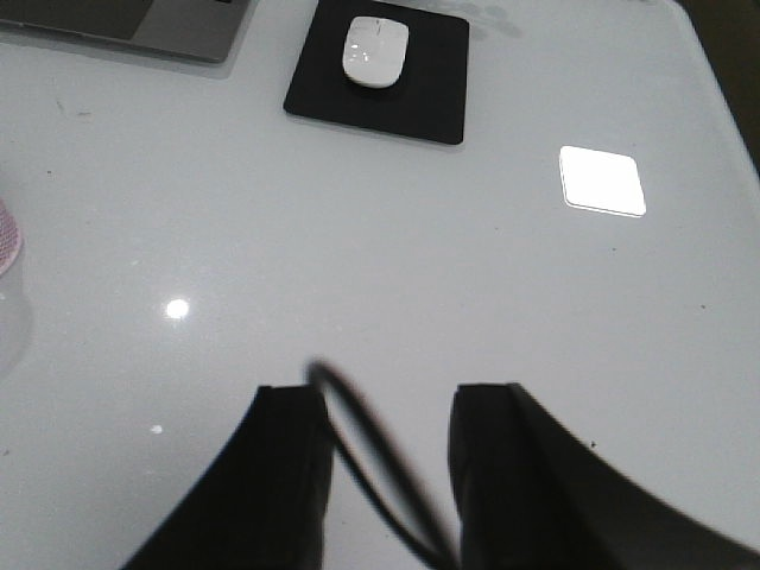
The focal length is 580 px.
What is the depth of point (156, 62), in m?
0.534
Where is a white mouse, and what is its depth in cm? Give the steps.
Position in the image: (375, 51)
Edges: (345, 46), (404, 58)
Apparent size = sqrt((404 - 345)^2 + (58 - 46)^2) = 60 px
Physical size: about 5.7 cm
Depth = focal length * physical size / apparent size = 580 * 5.7 / 60 = 55.1 cm
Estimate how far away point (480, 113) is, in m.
0.560
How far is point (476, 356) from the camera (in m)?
0.402
